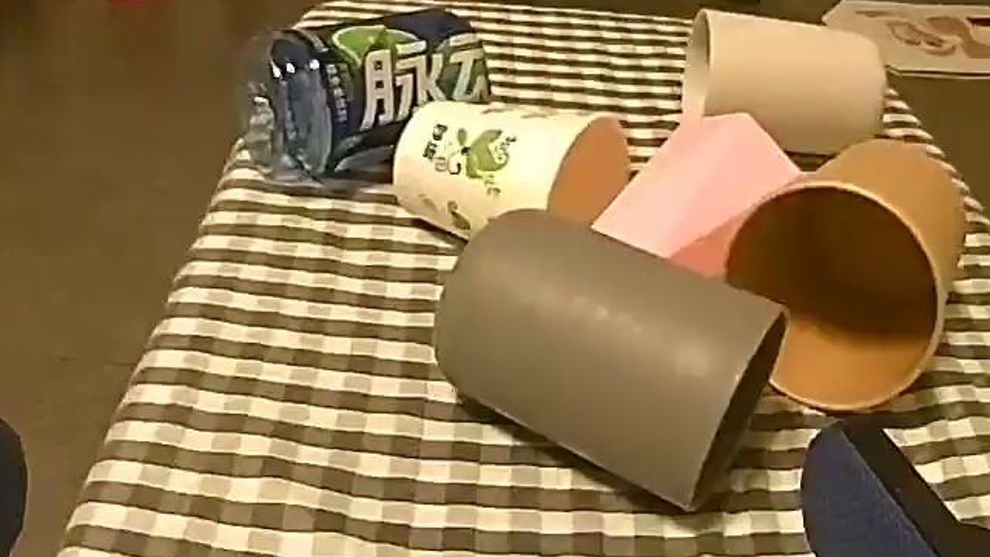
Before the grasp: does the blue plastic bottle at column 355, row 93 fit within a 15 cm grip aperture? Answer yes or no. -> Yes.
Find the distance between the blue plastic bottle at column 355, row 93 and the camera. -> 41.9 cm.
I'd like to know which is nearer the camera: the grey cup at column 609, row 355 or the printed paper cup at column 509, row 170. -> The grey cup.
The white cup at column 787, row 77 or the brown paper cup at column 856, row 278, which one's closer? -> The brown paper cup.
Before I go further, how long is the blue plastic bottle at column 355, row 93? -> 11.6 cm.
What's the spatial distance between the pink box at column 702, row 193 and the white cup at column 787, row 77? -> 13.9 cm.
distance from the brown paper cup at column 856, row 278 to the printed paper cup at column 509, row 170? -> 16.2 cm.
